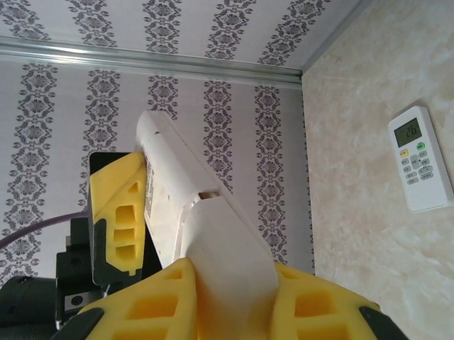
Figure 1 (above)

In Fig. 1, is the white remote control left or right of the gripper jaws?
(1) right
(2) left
1
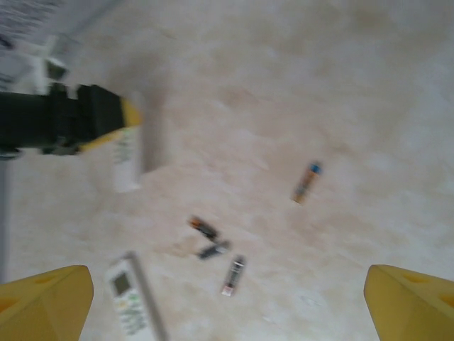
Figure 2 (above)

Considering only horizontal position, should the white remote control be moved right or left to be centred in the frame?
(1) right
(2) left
1
